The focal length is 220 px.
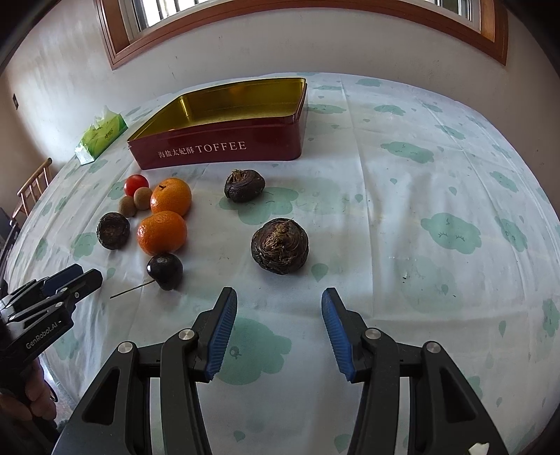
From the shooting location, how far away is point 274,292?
141mm

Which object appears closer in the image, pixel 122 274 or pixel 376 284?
pixel 376 284

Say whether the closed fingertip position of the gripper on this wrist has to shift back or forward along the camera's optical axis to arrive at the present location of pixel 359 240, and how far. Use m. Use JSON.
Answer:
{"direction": "forward", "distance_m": 0.026}

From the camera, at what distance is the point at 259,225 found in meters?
0.17

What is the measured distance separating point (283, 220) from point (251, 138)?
0.11 meters

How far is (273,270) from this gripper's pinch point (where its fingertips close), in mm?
19

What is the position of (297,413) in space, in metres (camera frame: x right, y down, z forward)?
(0.010, 0.102, 0.094)

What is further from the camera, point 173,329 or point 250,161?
point 250,161

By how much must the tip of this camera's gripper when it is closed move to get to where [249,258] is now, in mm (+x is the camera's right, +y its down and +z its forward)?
(-23, -21, 28)

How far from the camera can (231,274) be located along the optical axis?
0.15m

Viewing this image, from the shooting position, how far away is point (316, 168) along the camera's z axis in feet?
0.68

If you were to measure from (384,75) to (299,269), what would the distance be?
0.69 m

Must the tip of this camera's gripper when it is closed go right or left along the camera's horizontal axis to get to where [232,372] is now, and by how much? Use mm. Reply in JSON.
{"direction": "left", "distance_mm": 30}

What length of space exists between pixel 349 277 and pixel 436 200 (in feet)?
0.42

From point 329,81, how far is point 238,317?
517 millimetres

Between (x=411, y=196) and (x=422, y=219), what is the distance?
0.093 feet

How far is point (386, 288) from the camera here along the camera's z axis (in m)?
0.13

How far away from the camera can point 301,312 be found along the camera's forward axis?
0.13 m

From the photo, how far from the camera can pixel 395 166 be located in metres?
0.20

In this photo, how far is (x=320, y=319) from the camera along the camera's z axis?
4.98 inches

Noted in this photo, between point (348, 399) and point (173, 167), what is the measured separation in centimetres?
29.7

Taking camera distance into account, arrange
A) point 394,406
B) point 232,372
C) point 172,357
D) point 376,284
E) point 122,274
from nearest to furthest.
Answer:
point 394,406
point 172,357
point 232,372
point 376,284
point 122,274

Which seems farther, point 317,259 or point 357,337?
point 317,259

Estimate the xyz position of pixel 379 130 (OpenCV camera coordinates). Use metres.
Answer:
(0.139, -0.149, 0.249)

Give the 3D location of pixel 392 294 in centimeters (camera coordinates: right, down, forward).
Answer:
(7.6, 3.8, 12.8)

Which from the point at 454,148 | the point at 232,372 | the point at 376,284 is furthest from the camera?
the point at 454,148

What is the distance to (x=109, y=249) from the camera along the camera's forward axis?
17.0 cm
